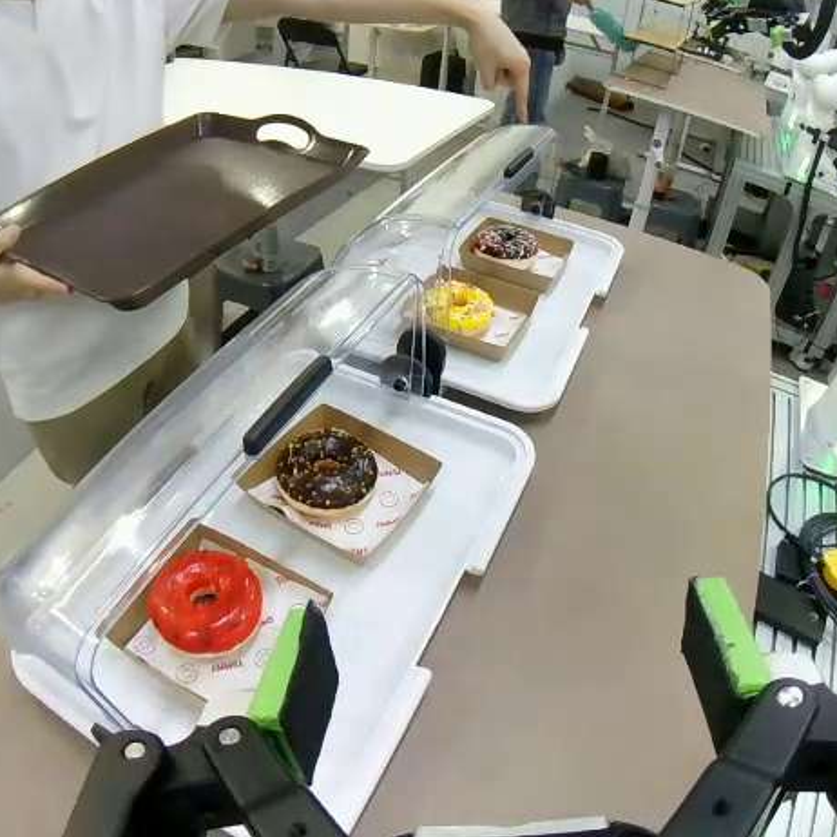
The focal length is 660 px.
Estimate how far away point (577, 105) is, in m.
4.296
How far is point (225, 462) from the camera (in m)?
0.380
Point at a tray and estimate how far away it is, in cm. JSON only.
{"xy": [384, 613], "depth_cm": 51.2}
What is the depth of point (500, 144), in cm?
77.5
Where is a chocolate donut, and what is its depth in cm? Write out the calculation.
Position in the image: (328, 471)
Edges: (276, 472), (375, 472)
Size in pixels = 375 − 276 = 99 px
Actual size ≈ 9.0 cm
Depth = focal length × actual size ÷ size in pixels = 660 × 9.0 ÷ 99 = 60.0 cm
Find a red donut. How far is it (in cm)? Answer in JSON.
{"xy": [207, 593], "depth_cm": 47.3}
